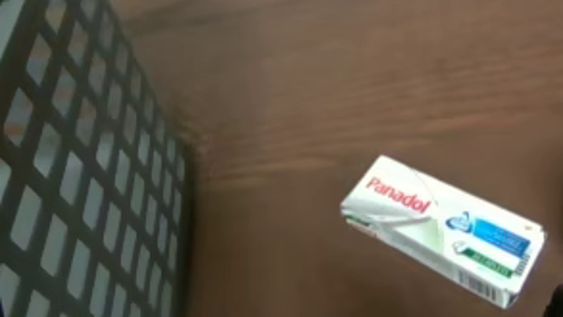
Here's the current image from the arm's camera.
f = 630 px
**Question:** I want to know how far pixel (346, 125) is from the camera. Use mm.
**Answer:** Approximately 508 mm

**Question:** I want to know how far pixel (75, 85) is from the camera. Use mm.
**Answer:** Approximately 311 mm

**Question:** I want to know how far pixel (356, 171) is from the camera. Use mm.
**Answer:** Approximately 479 mm

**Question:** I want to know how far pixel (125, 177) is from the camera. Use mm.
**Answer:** Approximately 361 mm

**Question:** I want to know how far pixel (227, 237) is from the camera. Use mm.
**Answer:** Approximately 478 mm

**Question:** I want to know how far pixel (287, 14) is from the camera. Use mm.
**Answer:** Approximately 612 mm

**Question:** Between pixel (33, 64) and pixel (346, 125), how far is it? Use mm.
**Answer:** Approximately 274 mm

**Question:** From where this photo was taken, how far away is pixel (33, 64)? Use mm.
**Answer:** Approximately 295 mm

